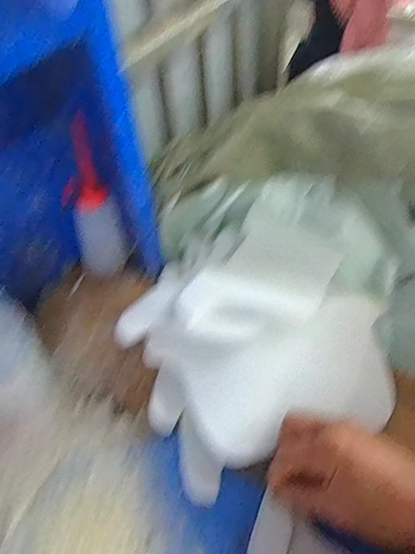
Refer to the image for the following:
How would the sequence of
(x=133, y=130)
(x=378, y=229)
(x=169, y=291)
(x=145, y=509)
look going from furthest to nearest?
(x=378, y=229), (x=169, y=291), (x=133, y=130), (x=145, y=509)

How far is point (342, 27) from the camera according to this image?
1.29 meters

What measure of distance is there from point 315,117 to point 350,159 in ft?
0.21

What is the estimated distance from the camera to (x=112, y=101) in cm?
39.5

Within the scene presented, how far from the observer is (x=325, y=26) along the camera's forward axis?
4.314 ft

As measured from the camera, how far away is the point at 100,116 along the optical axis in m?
0.41

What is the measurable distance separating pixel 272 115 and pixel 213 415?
13.45 inches

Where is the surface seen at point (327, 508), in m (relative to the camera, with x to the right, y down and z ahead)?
(0.091, 0.176, 0.328)

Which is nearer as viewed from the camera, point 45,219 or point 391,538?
point 391,538

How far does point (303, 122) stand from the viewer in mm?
486

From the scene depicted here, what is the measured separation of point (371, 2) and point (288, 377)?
4.033 feet

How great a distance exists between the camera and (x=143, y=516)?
0.38m

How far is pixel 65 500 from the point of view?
399 mm

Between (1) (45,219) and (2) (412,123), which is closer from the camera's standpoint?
(2) (412,123)

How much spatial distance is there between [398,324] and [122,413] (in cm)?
39.6

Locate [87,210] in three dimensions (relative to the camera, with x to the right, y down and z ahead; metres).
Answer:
(-0.139, -0.077, 0.495)

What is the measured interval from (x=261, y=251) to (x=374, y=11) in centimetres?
110.7

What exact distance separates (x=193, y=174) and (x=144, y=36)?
0.19 m

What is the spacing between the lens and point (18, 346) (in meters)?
0.39

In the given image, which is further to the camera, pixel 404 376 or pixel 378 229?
pixel 378 229

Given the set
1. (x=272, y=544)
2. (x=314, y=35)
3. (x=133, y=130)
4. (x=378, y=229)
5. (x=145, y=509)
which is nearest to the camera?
(x=272, y=544)

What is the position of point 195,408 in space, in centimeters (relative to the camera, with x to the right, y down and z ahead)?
(-1.1, 11.8, 39.0)

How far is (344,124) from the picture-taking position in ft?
1.52
